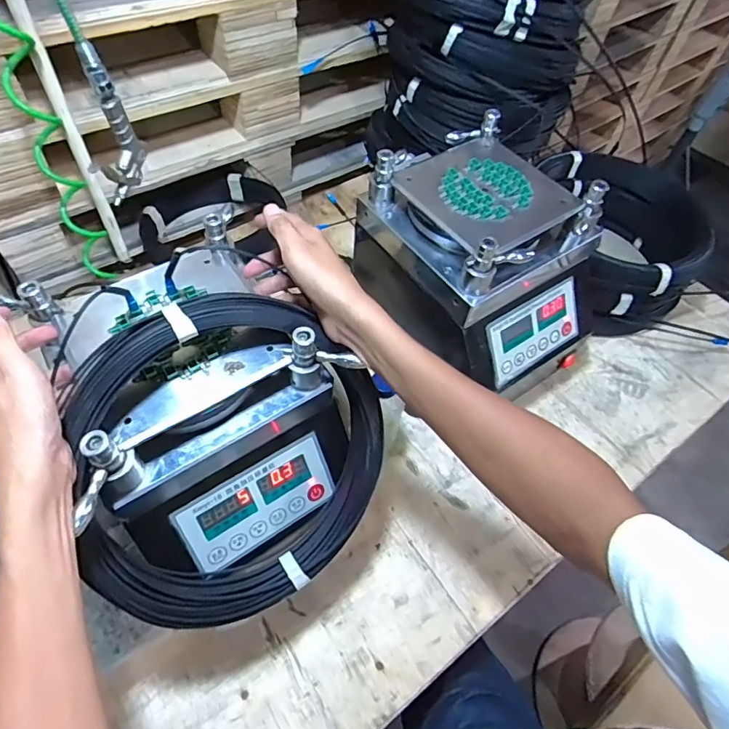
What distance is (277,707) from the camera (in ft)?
1.72

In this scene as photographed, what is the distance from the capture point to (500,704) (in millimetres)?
599

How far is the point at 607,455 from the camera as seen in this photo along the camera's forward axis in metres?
0.71

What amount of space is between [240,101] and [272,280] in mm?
528

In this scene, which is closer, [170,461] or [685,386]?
[170,461]

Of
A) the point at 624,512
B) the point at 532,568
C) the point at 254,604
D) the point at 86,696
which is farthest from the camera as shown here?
the point at 532,568

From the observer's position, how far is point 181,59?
2.629 feet

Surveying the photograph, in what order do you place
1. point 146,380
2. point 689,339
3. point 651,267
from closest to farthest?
point 146,380 < point 651,267 < point 689,339

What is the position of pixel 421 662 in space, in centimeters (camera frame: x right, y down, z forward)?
(6.1, 32.5, 55.6)

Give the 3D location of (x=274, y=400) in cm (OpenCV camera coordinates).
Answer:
(-8.4, 3.2, 45.2)

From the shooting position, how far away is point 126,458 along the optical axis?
0.38m

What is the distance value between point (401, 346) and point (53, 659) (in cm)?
30.2

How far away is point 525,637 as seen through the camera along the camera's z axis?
4.320 feet

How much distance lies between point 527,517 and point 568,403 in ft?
1.30

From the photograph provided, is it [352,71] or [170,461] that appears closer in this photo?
[170,461]

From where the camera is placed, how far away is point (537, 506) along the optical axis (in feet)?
1.26

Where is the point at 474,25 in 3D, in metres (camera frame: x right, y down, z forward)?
(0.163, -0.507, 0.711)

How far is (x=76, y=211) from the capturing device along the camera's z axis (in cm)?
79.7

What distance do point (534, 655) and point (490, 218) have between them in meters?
1.20

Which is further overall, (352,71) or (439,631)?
(352,71)

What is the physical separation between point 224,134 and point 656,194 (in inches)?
31.35

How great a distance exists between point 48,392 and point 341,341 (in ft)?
0.74

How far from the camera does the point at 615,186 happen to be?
0.90 metres
